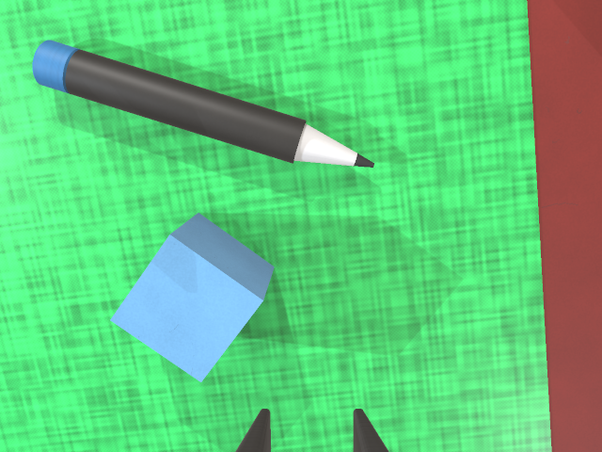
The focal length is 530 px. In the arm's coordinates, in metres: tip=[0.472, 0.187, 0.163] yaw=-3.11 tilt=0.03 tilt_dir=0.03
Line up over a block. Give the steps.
Block: pixel (195, 296)
Going straight down, the gripper lands at: (315, 323)
Offset right in the picture ~ -0.039 m
Offset up in the picture ~ 0.026 m
Picture right, in the arm's axes = (cos(yaw), sin(yaw)) = (cos(-3.11), sin(-3.11)) = (-1.000, -0.032)
Picture up, in the arm's axes = (-sin(yaw), cos(yaw)) = (0.032, -1.000)
Move = offset right * picture right + offset up * picture up = -0.039 * (-1.000, -0.032) + 0.026 * (0.032, -1.000) = (0.040, -0.025) m
Target = tip + move = (0.472, 0.187) + (0.040, -0.025) = (0.512, 0.162) m
Length of the move = sqrt(0.040**2 + (-0.025)**2) = 0.047 m
Lined up before moving (within 0.02 m)? 0.047 >= 0.02, so no
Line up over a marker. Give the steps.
Marker: pixel (186, 106)
Going straight down, the gripper lands at: (315, 323)
Offset right in the picture ~ -0.045 m
Offset up in the picture ~ 0.088 m
Picture right, in the arm's axes = (cos(yaw), sin(yaw)) = (cos(-3.11), sin(-3.11)) = (-1.000, -0.032)
Picture up, in the arm's axes = (-sin(yaw), cos(yaw)) = (0.032, -1.000)
Move = offset right * picture right + offset up * picture up = -0.045 * (-1.000, -0.032) + 0.088 * (0.032, -1.000) = (0.048, -0.087) m
Target = tip + move = (0.472, 0.187) + (0.048, -0.087) = (0.520, 0.100) m
Length of the move = sqrt(0.048**2 + (-0.087)**2) = 0.099 m
Lined up before moving (within 0.02 m)? 0.099 >= 0.02, so no
